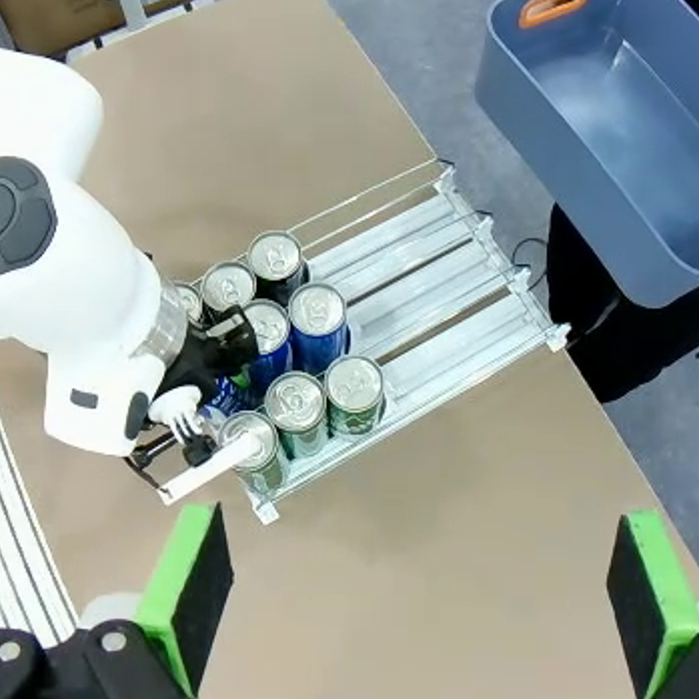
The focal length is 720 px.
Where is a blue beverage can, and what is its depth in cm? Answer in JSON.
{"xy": [317, 307], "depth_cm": 63.2}
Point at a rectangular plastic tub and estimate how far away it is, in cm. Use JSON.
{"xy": [651, 135], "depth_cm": 62.5}
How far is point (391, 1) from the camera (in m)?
2.099
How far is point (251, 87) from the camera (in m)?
0.884
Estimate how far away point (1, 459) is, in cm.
81.7
